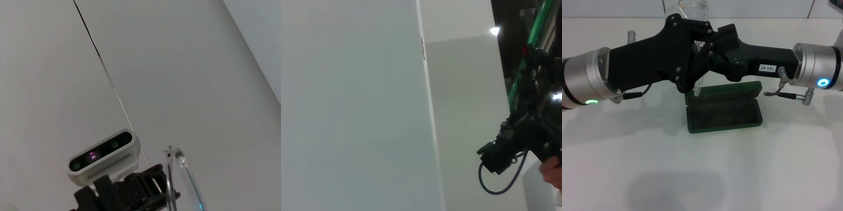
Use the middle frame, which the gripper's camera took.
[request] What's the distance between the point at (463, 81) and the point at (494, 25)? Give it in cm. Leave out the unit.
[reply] 31.0
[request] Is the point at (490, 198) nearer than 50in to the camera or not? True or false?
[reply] False.
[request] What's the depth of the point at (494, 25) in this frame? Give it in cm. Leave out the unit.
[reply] 218.6
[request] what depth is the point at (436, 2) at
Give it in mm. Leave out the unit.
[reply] 2236
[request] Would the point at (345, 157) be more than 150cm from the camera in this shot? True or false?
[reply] False.
